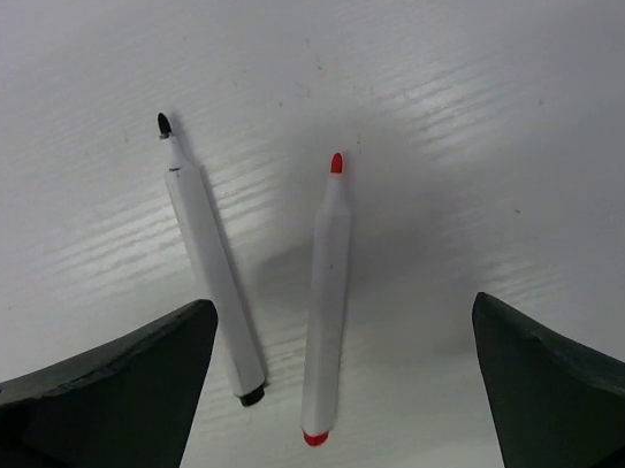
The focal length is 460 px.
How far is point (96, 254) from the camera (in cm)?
17.1
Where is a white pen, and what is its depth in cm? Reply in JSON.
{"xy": [184, 179], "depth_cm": 16.3}
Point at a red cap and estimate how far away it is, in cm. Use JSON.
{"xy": [314, 440], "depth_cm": 18.4}
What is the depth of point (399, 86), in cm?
15.8
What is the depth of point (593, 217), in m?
0.166
